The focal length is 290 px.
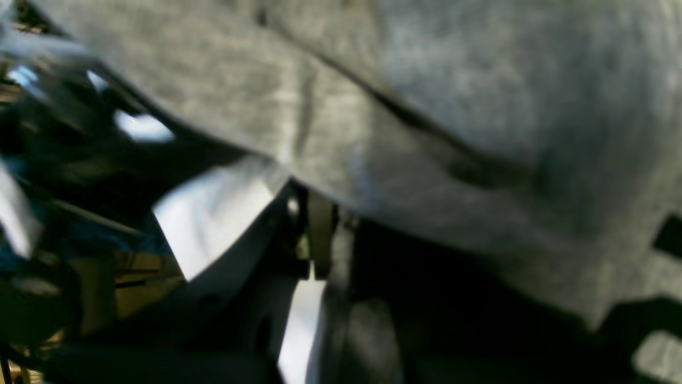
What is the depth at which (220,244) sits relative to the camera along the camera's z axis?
21.8 centimetres

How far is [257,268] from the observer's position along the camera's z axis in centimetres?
6.8

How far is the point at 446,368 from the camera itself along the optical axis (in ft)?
0.12

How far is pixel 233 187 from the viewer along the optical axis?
213 mm

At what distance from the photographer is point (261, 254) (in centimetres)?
7.2

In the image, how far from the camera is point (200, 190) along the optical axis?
0.805ft

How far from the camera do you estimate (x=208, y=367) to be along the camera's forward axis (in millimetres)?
37

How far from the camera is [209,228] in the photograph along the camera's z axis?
230 millimetres

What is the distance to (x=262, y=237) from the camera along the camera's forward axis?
0.08m
